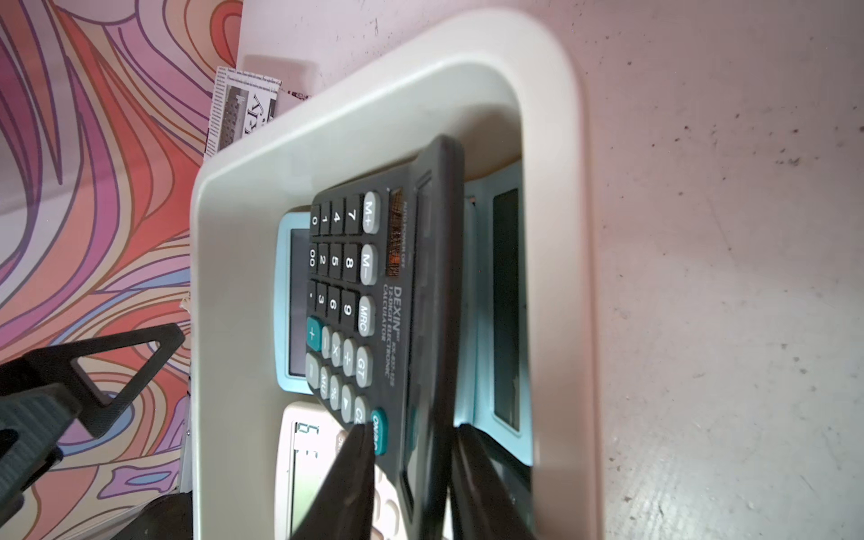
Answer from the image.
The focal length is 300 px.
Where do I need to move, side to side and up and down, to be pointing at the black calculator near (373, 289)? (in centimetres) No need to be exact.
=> Just 2 cm to the left and 3 cm up.
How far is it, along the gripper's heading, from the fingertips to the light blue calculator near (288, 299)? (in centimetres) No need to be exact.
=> Close to 11 cm.
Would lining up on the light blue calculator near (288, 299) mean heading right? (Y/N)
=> N
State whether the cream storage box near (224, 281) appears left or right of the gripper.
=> From what I can see, left.
